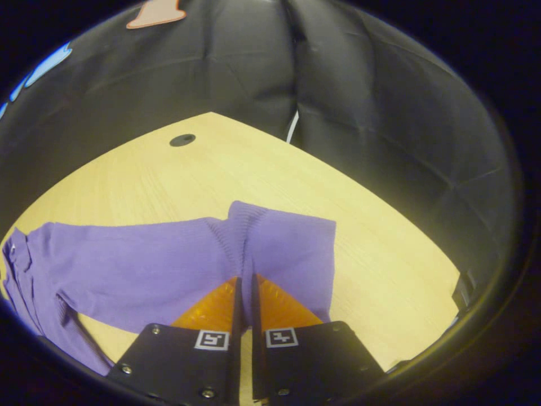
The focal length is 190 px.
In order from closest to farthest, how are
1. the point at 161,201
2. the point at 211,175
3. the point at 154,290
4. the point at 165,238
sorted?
the point at 154,290 < the point at 165,238 < the point at 161,201 < the point at 211,175

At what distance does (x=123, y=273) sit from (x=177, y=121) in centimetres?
47.6

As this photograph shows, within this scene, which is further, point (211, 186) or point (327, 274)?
point (211, 186)

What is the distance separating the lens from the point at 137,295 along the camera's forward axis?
11.2cm

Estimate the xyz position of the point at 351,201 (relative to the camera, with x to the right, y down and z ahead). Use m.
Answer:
(0.106, -0.003, 0.220)

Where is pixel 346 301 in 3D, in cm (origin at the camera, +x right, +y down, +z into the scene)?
(7.2, 9.8, 13.1)

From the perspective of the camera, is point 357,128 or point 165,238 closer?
point 165,238

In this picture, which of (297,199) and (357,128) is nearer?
(297,199)

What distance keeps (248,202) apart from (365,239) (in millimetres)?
145

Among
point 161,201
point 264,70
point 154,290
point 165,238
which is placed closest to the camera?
point 154,290

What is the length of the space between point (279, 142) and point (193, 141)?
0.571ft

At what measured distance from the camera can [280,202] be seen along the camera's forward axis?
0.704ft

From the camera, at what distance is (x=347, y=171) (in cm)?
49.8

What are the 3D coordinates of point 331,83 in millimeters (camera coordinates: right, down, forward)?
(178, -357, 364)

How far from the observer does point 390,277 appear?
0.14 m

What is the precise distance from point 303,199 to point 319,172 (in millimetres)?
70

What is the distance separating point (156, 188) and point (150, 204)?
3.6cm

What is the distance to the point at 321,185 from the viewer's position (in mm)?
239

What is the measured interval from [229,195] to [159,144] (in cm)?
25.6

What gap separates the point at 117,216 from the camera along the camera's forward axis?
0.18 m

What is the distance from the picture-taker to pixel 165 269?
5.42 inches

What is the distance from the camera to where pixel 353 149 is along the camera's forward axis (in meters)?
0.45

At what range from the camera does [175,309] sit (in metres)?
0.11
